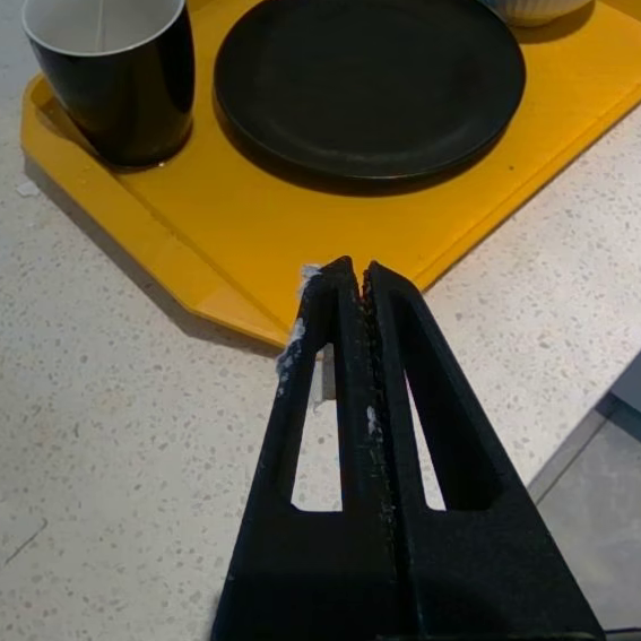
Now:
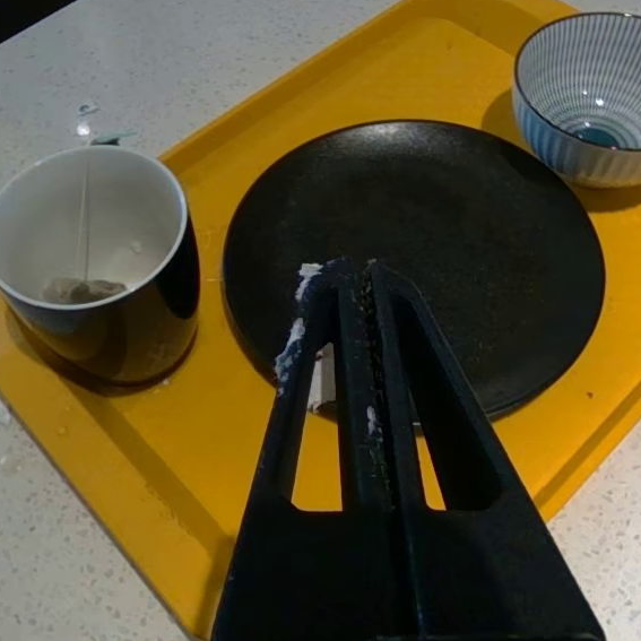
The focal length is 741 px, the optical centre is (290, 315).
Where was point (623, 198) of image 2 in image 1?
[548, 33]
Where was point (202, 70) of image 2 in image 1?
out of view
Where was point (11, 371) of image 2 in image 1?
[44, 145]
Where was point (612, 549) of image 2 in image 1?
[523, 271]
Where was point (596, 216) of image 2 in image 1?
[525, 46]
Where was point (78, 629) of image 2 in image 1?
[97, 329]
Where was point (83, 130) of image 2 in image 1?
out of view
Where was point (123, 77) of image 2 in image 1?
out of view
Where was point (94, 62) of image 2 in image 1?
out of view
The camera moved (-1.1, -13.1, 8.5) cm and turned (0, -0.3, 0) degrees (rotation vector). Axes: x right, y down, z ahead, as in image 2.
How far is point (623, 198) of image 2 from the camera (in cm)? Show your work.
Same point in image 1: (548, 33)
Lens distortion: small
Without the rotation = (548, 33) rotated by (0, 0.3, 0) degrees = (552, 32)
Disparity in y = 32 - 198 = -166 px
Pixels from centre = 32 - 315 = -283 px
Depth = (focal length * move down - pixels from centre * move ahead) / disparity = (741 * (-13.1) - (-283) * 8.5) / (-166) = (-9707.1 - (-2405.5)) / (-166) = -7301.6 / (-166) = 44.0 cm
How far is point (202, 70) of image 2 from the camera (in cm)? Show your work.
Same point in image 1: out of view, so can't triangulate
Estimated depth ~ 52.0 cm
